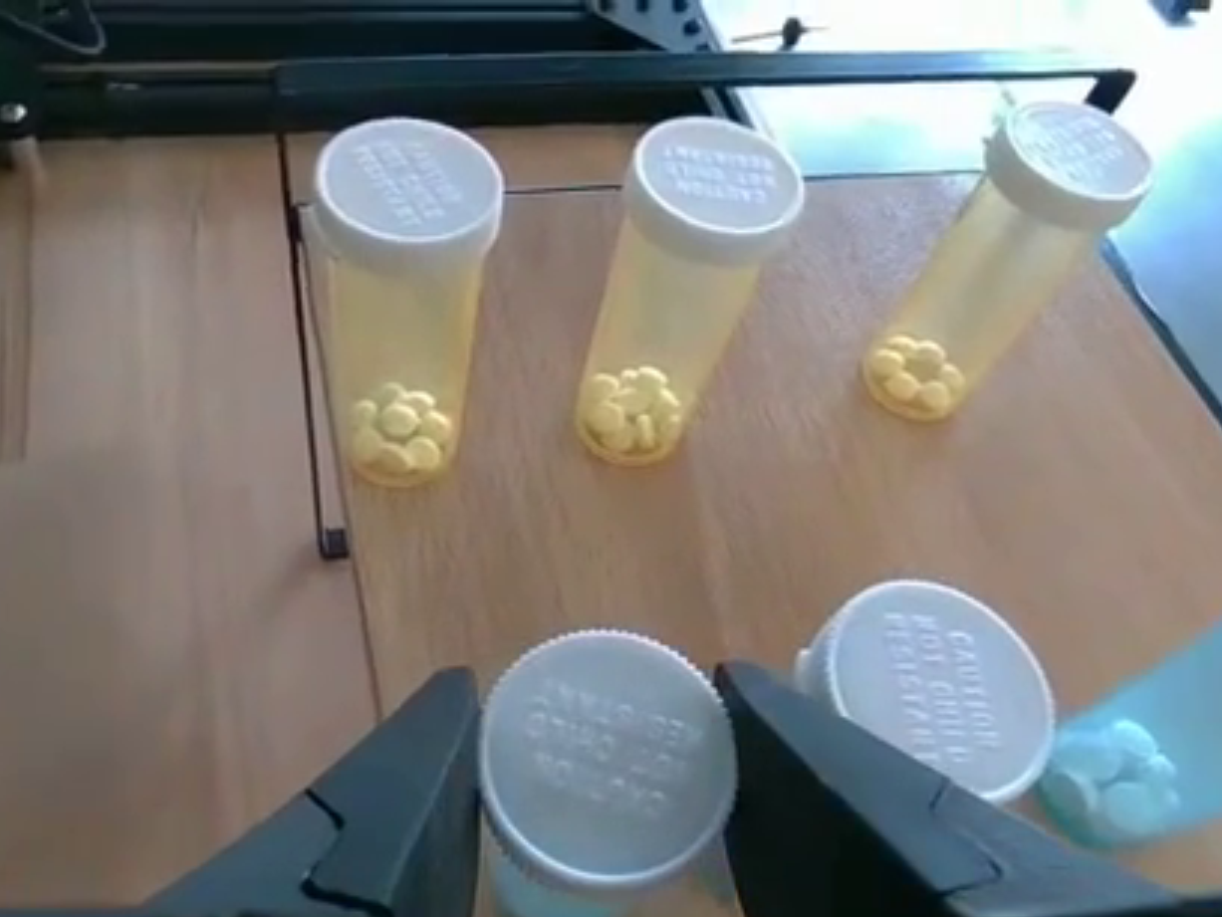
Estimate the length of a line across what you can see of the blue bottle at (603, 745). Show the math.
Actual size ≈ 2.7 cm
Edge pixels: (586, 630), (627, 899)
Size in the image = sqrt((627 - 586)^2 + (899 - 630)^2) = 272 px
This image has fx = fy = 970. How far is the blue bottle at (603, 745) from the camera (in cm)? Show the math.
Depth = focal length * actual size / size in the image = 970 * 2.7 / 272 = 9.6 cm
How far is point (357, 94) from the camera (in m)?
0.43
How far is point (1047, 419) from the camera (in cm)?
20.7
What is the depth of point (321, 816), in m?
0.07
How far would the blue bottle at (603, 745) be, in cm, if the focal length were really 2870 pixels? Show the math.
Depth = focal length * actual size / size in the image = 2870 * 2.7 / 272 = 28.5 cm
